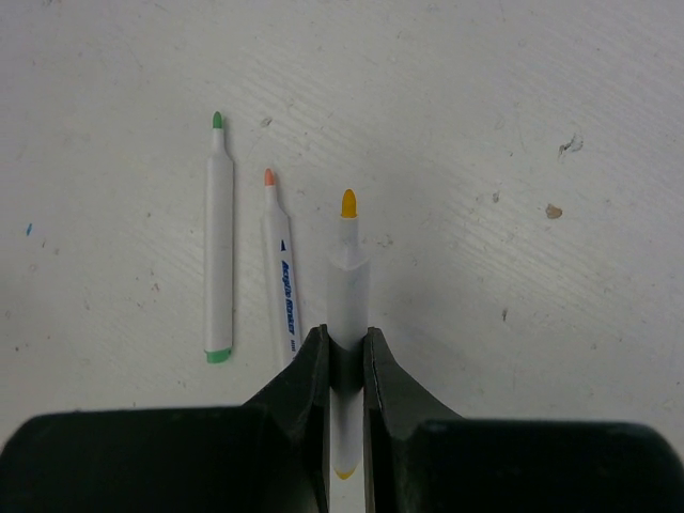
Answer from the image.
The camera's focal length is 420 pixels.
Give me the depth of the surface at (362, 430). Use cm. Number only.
14.5
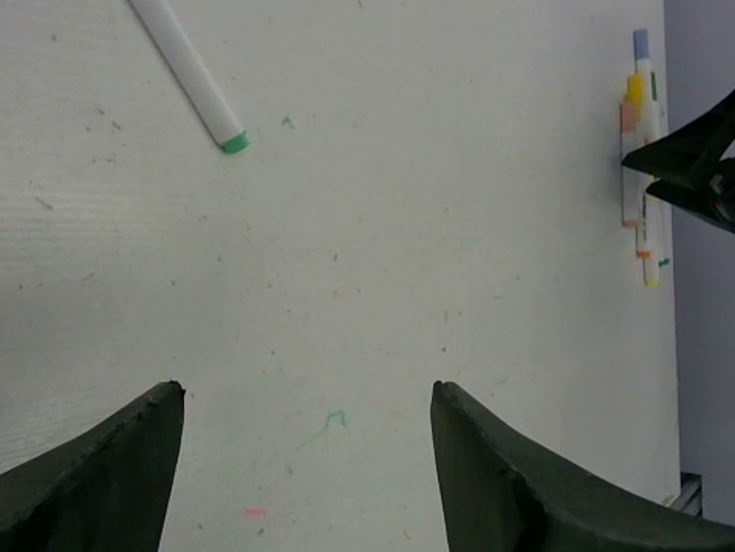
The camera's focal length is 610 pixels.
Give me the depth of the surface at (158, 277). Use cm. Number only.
23.3
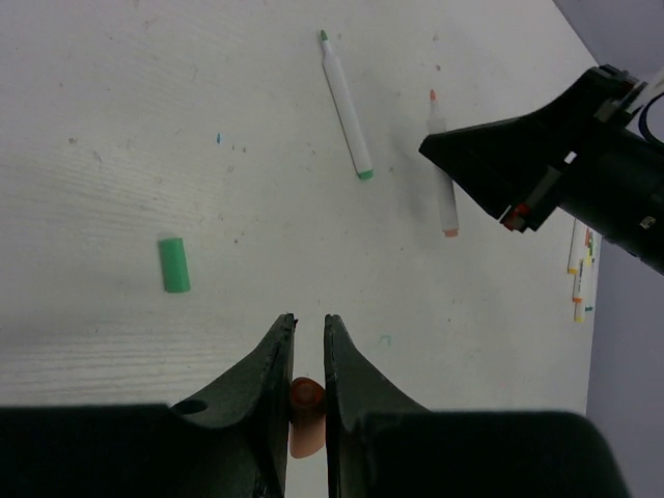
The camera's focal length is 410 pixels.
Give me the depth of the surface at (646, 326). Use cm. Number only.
69.4
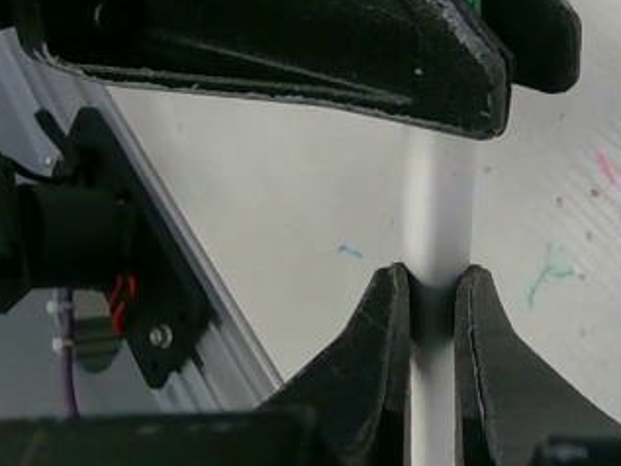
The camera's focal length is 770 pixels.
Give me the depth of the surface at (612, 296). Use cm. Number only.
27.0
